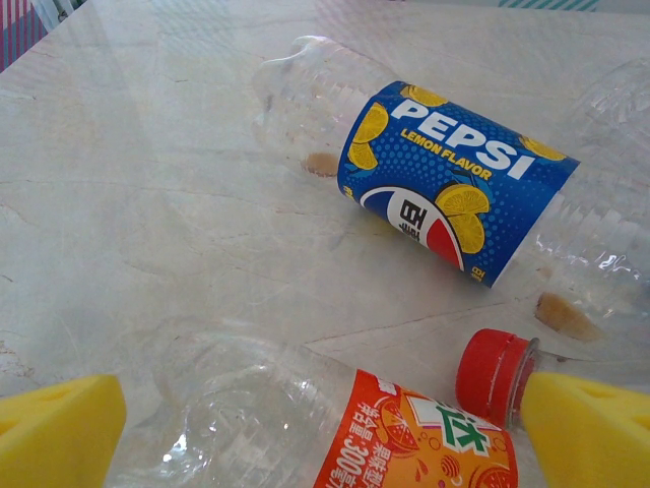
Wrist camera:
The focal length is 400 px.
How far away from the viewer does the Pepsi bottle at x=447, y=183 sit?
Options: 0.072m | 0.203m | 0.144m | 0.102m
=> 0.144m
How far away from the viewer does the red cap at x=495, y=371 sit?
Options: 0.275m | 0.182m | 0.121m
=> 0.121m
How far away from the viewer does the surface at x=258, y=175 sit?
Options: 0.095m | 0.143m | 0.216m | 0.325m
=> 0.216m
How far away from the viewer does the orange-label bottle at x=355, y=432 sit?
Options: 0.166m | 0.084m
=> 0.084m
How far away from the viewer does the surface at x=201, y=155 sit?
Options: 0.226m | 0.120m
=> 0.226m
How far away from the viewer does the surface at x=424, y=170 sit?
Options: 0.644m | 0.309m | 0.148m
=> 0.148m
